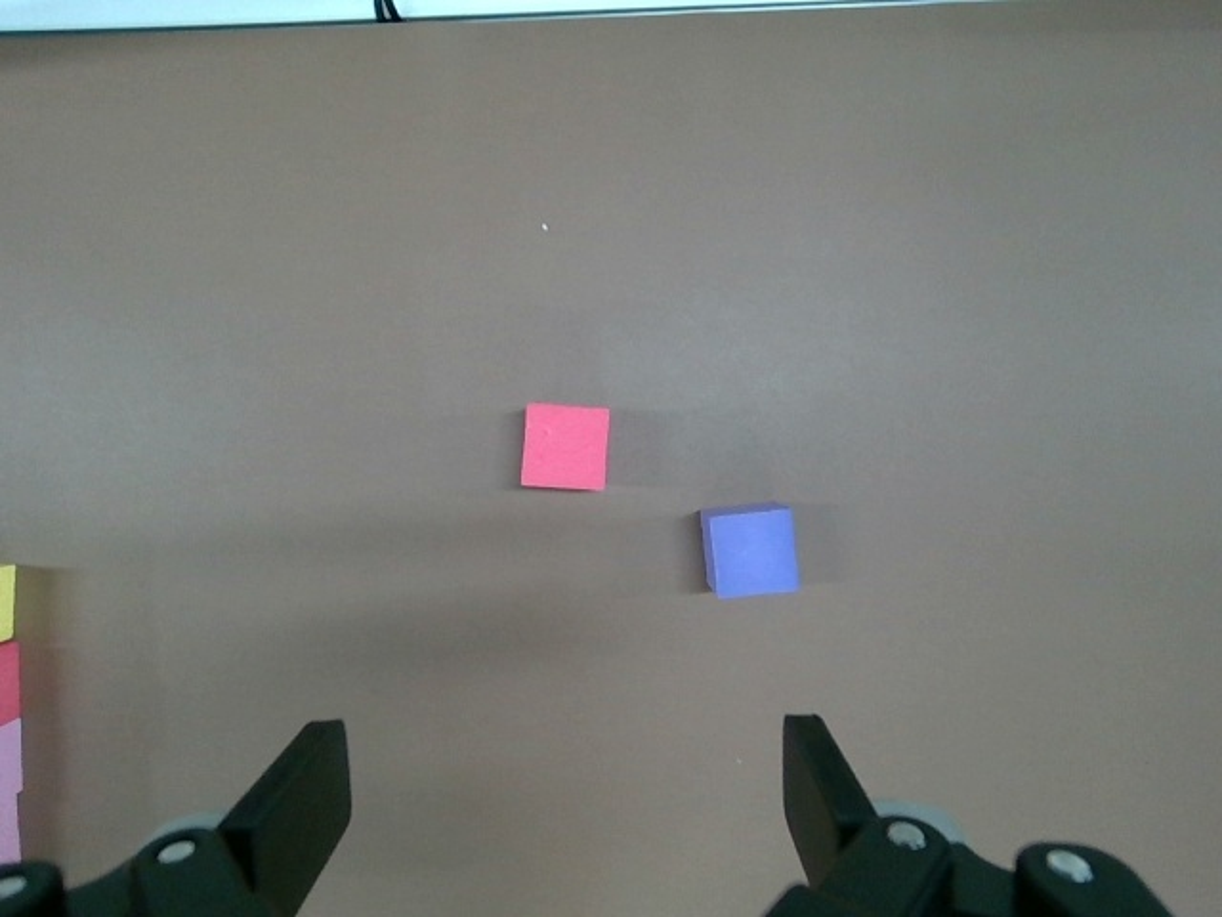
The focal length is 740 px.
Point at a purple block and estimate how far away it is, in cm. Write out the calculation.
Pixel: (749, 539)
Edges: (706, 555), (795, 545)
Size in pixels = √((795 - 706)² + (555 - 545)²) = 90 px
Actual size ≈ 6.4 cm
Depth = focal length · actual size / size in pixels = 740 · 6.4 / 90 = 52.6 cm
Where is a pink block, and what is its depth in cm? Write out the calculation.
Pixel: (566, 434)
Edges: (563, 487), (569, 405)
Size in pixels = √((569 - 563)² + (487 - 405)²) = 82 px
Actual size ≈ 5.8 cm
Depth = focal length · actual size / size in pixels = 740 · 5.8 / 82 = 52.3 cm
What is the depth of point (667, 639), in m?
0.59
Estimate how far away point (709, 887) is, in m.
0.60
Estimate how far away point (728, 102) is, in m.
0.58
